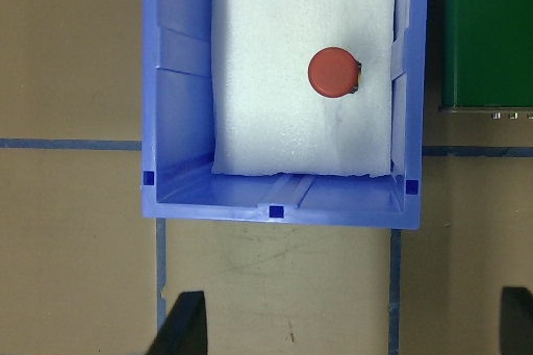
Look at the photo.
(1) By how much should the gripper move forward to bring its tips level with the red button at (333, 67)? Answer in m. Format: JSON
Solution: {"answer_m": 0.213}
